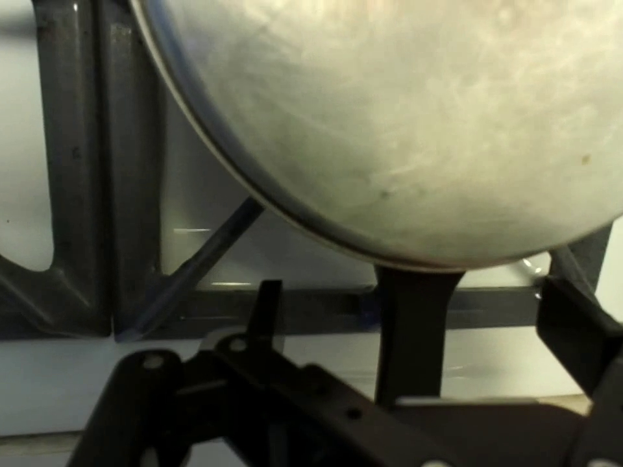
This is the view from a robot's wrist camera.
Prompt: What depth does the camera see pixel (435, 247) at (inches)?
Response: I'd say 4.4 inches.

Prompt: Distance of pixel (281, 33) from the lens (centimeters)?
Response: 9.1 centimeters or so.

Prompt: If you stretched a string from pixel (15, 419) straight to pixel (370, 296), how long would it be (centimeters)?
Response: I'd say 15.9 centimeters.

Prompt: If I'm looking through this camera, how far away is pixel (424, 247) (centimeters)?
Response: Close to 11.1 centimeters.

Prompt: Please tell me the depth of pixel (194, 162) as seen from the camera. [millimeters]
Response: About 208 millimeters.

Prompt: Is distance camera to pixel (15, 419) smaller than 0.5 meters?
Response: yes

